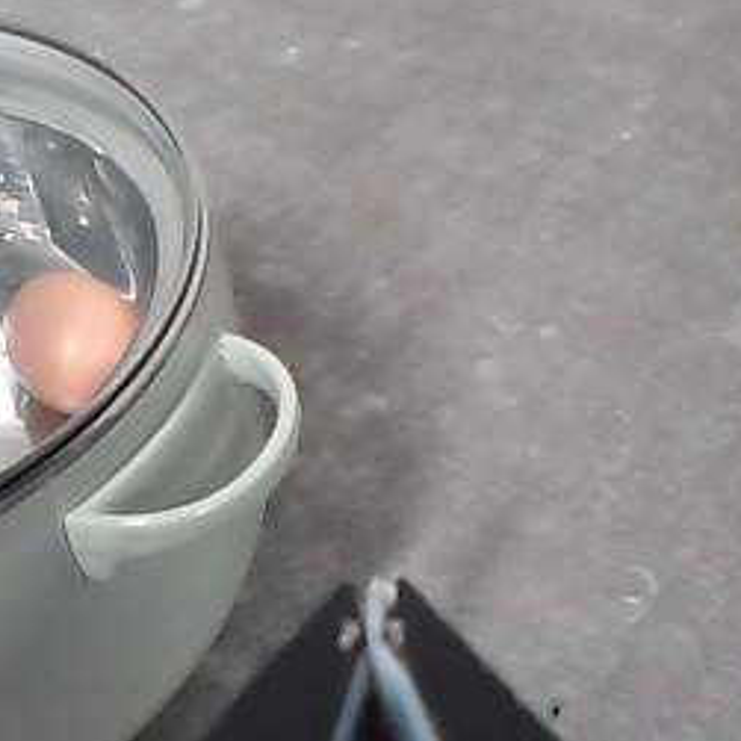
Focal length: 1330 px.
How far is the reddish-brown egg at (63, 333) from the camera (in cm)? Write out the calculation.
Physical size ≈ 4.4 cm
Endpoints: (25, 392), (98, 282)
Apparent size = √((98 − 25)² + (392 − 282)²) = 132 px
Distance from the camera = focal length × physical size ÷ apparent size = 1330 × 4.4 ÷ 132 = 44.3 cm
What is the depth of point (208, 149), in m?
0.62
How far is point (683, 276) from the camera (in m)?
0.54
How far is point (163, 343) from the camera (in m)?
0.34
